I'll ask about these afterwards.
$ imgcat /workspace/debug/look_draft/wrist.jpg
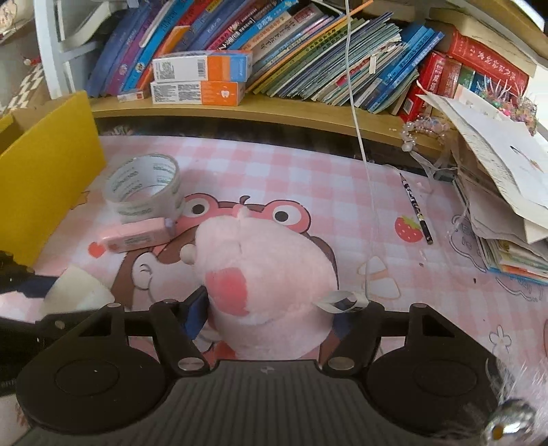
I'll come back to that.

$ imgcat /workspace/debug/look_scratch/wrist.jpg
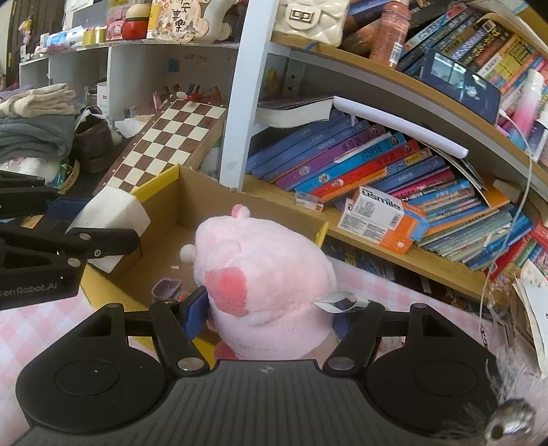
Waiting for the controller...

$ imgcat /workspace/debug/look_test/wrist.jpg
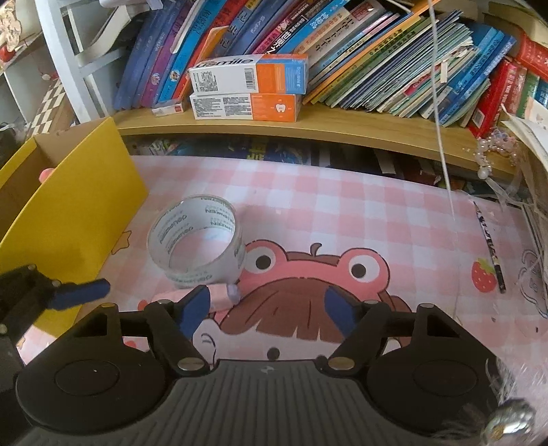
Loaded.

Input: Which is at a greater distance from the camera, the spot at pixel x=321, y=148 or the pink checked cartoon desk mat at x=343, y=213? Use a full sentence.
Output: Ranking the spot at pixel x=321, y=148 and the pink checked cartoon desk mat at x=343, y=213 by depth, the farther comes out as the spot at pixel x=321, y=148.
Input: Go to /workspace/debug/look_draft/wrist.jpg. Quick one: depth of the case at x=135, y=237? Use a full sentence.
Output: From the look of it, the case at x=135, y=237 is 210 mm from the camera.
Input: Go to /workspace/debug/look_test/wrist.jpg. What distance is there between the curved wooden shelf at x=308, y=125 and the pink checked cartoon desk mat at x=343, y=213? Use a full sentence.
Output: Taking depth into account, the curved wooden shelf at x=308, y=125 and the pink checked cartoon desk mat at x=343, y=213 are 121 mm apart.
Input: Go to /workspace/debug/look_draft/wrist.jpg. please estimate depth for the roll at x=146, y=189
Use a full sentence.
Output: The roll at x=146, y=189 appears at a camera distance of 279 mm.
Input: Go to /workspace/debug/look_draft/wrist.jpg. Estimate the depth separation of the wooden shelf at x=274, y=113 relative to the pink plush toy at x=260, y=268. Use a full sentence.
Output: How much farther the wooden shelf at x=274, y=113 is than the pink plush toy at x=260, y=268 from the camera: 244 mm.
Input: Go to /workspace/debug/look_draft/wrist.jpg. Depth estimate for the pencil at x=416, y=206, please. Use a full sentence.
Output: The distance between the lens and the pencil at x=416, y=206 is 281 mm.
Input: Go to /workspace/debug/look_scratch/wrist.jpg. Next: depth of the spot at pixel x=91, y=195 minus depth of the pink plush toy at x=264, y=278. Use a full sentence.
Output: The distance from the camera to the spot at pixel x=91, y=195 exceeds that to the pink plush toy at x=264, y=278 by 292 mm.
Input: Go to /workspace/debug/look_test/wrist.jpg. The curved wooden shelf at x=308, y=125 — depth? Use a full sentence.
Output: The curved wooden shelf at x=308, y=125 has a depth from the camera of 298 mm.
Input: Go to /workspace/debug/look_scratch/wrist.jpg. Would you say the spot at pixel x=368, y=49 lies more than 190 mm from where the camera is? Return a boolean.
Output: True
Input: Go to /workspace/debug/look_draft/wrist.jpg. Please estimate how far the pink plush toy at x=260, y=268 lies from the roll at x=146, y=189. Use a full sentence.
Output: Measured in 3D, the distance from the pink plush toy at x=260, y=268 to the roll at x=146, y=189 is 240 mm.
